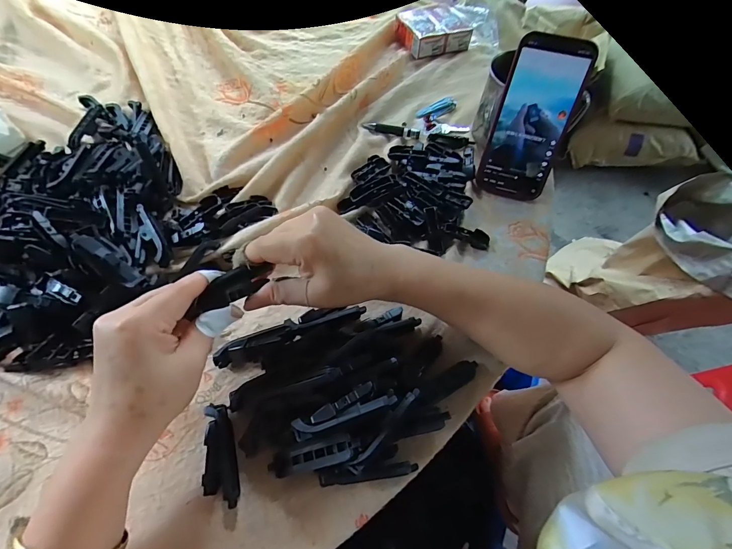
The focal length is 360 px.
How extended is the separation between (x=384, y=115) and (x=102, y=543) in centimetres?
51.5

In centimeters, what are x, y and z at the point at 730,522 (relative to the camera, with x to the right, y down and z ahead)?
(17.9, 12.1, 17.4)

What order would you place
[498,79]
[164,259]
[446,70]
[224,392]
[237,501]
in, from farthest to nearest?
[446,70], [498,79], [164,259], [224,392], [237,501]

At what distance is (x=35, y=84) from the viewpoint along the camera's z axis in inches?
21.21

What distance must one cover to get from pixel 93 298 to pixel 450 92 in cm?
52.3

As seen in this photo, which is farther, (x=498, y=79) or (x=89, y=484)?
(x=498, y=79)

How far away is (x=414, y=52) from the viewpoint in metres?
0.584

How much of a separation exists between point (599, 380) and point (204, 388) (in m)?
0.321

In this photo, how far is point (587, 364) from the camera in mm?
280

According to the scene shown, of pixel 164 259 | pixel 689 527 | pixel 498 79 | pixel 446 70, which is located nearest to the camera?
pixel 689 527

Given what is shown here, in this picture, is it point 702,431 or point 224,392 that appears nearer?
point 702,431

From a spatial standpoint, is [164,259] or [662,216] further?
[662,216]

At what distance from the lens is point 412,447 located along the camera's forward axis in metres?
0.283

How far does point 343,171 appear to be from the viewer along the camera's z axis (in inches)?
16.77

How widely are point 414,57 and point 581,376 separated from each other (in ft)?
1.785

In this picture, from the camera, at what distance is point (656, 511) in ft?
0.643

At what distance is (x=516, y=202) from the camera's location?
1.389 ft

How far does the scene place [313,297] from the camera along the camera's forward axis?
25.6 cm

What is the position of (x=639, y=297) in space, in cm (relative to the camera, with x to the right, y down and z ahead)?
(73.1, 6.2, 95.2)

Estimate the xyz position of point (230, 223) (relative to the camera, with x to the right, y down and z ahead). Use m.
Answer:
(-0.143, -0.053, 0.374)

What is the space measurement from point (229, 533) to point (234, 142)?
409mm

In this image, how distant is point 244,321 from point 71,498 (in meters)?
0.170

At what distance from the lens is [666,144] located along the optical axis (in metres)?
1.554
